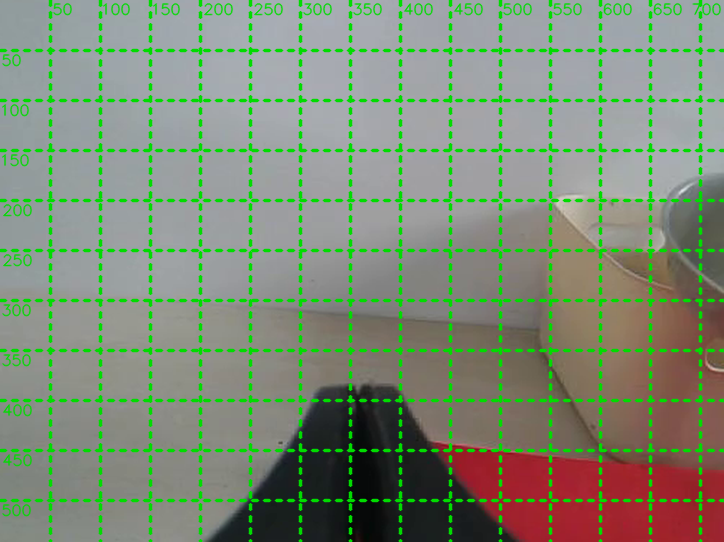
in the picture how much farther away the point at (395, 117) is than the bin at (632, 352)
Roughly 13.6 centimetres.

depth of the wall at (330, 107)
Roughly 63.5 centimetres.

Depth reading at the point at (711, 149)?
Roughly 65.8 centimetres.

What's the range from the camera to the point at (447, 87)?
Roughly 62.9 centimetres.

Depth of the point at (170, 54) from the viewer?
Roughly 61.5 centimetres.

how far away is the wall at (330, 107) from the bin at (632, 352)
Roughly 32.6 centimetres.

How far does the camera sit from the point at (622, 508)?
Roughly 46.7 centimetres.

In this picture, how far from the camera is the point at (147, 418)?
Roughly 52.1 centimetres.

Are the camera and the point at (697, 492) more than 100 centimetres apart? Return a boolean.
False

